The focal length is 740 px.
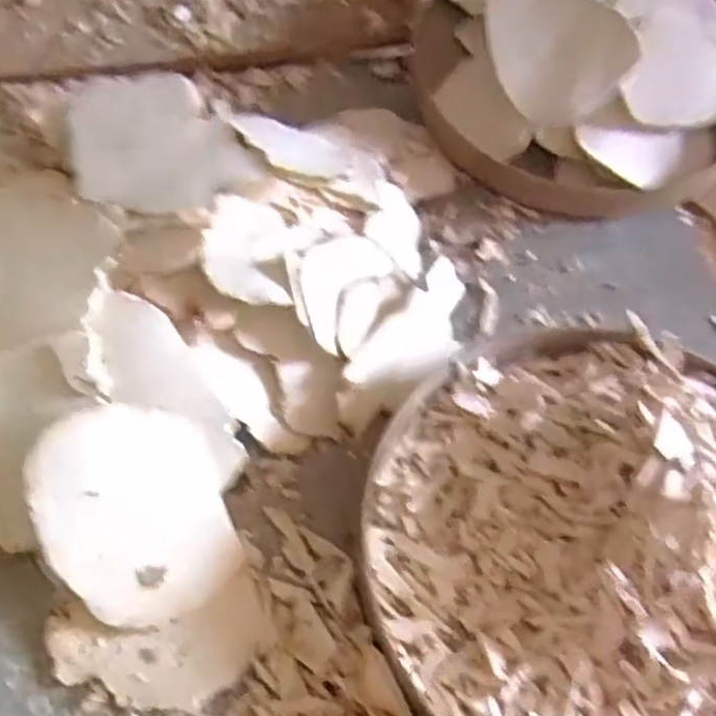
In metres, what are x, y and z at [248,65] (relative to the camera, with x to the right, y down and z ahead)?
(-0.099, -0.258, 0.698)

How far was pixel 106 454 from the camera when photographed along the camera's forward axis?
43.0cm

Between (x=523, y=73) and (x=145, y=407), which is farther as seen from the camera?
(x=523, y=73)

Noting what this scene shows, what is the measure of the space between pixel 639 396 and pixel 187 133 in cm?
34.5

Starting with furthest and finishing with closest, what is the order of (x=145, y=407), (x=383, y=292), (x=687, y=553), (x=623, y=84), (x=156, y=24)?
(x=156, y=24) > (x=623, y=84) > (x=383, y=292) > (x=145, y=407) > (x=687, y=553)

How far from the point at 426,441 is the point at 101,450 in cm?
20.4

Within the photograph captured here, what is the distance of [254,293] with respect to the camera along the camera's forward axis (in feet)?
1.598

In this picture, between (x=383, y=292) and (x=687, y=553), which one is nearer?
(x=687, y=553)

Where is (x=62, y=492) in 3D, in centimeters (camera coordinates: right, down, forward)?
(-17.1, 7.8, 41.7)

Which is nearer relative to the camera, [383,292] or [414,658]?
[414,658]

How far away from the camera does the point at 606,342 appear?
0.515 metres

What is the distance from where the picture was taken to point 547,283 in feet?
1.914

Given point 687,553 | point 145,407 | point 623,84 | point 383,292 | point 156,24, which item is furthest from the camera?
point 156,24

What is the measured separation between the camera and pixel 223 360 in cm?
49.1

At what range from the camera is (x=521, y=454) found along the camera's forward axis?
1.535 ft

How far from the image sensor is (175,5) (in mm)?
702

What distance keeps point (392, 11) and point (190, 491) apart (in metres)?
0.503

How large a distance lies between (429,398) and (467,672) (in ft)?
0.590

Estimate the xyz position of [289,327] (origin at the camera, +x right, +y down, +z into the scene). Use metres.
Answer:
(-0.046, -0.018, 0.495)

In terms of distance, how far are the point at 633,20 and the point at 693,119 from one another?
0.301 ft

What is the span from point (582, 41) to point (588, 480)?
351mm

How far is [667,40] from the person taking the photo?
61.1cm

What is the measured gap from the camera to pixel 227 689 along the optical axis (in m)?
0.401
